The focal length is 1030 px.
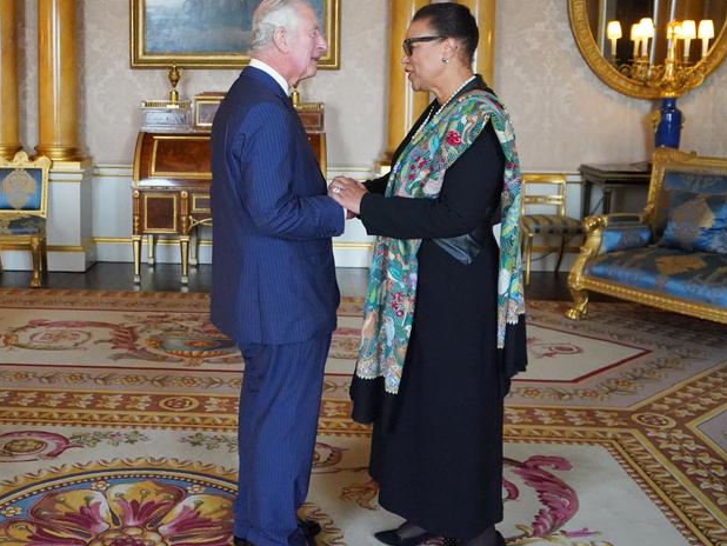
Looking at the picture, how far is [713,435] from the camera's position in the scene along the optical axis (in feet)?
14.6

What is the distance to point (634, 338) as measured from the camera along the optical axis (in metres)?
6.23

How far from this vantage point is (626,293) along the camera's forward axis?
20.9 ft

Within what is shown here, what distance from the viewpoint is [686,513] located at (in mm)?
3557

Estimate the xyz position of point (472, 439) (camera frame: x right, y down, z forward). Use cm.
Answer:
(31, 48, 296)

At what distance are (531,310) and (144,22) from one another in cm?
394

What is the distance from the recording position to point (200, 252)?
28.3 feet

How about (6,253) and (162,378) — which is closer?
(162,378)

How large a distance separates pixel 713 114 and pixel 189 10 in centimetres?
436

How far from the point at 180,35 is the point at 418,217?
19.9 ft

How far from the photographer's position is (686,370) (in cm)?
555

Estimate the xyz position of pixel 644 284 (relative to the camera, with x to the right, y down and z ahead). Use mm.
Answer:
(1703, 68, 6260)

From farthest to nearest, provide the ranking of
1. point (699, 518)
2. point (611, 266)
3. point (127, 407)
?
point (611, 266) > point (127, 407) > point (699, 518)

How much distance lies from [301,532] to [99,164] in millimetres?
6075

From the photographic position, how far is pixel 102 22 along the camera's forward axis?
27.5ft

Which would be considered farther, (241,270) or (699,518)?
(699,518)

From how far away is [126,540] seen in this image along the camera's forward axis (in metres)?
3.22

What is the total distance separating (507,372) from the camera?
2989 millimetres

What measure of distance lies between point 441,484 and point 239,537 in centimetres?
66

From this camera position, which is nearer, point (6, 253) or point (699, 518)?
point (699, 518)

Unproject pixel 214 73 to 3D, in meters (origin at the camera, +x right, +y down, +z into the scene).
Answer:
(-1.22, -1.64, 8.44)

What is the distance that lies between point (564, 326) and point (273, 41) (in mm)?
4220

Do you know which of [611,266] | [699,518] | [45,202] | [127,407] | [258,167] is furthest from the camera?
[45,202]
